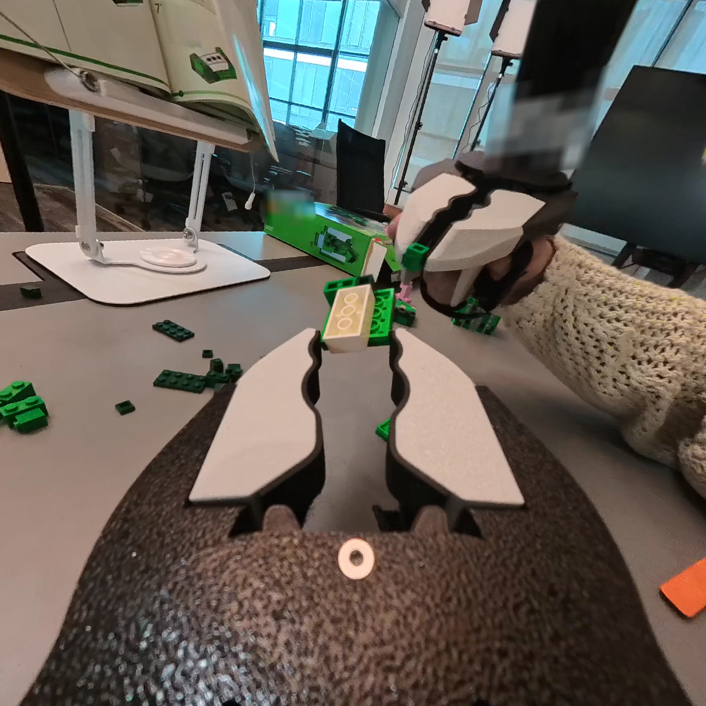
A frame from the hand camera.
> Which is nearer to us in this shot, the spot at column 696, row 196 or the spot at column 597, row 51? Use a full sentence.
In the depth comparison of the spot at column 696, row 196 and the spot at column 597, row 51, the closer one is the spot at column 597, row 51.
> Which is nearer to us in this shot, the spot at column 496, row 7 or the spot at column 348, row 12? Use a full sentence.
In the depth comparison of the spot at column 496, row 7 and the spot at column 348, row 12, the closer one is the spot at column 496, row 7.
> Which is nearer to us in this shot, the spot at column 273, row 51 or the spot at column 201, row 128? Use a full sentence.
In the depth comparison of the spot at column 273, row 51 and the spot at column 201, row 128, the closer one is the spot at column 201, row 128.
> Any idea how far the spot at column 696, row 196 is from the spot at column 273, row 51? Use a full sentence.
The segment joining the spot at column 696, row 196 and the spot at column 273, row 51 has a length of 5.65 meters.
> What distance is the spot at column 233, row 430 from the camera at? Use a full sentence.
The camera is separated from the spot at column 233, row 430 by 0.08 meters.
